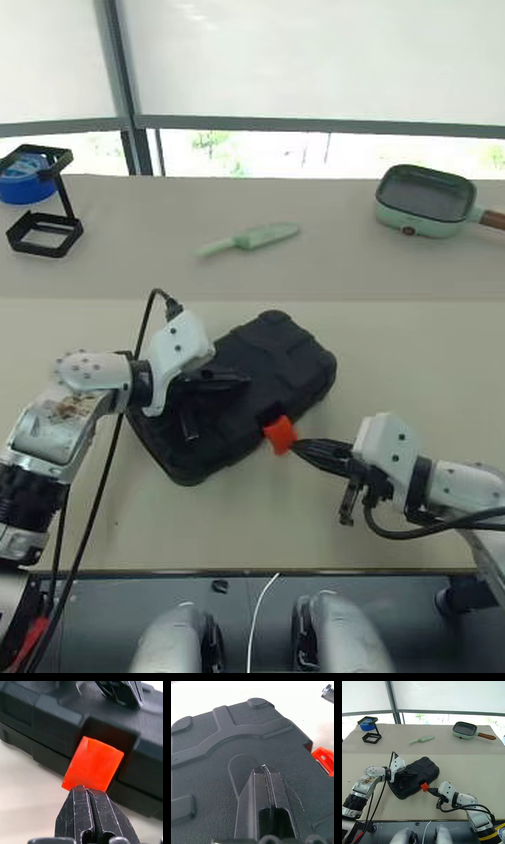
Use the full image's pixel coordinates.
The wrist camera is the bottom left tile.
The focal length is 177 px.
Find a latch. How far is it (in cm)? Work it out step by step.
Pixel: (94, 765)
Edges: (71, 759), (111, 778)
Size in the image = sqrt((111 - 71)^2 + (778 - 759)^2) = 44 px
Actual size: about 2.6 cm
Distance from the camera = focal length * actual size / size in the image = 177 * 2.6 / 44 = 10.5 cm
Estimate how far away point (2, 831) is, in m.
0.121
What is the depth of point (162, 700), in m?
0.162
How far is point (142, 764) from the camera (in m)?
0.113
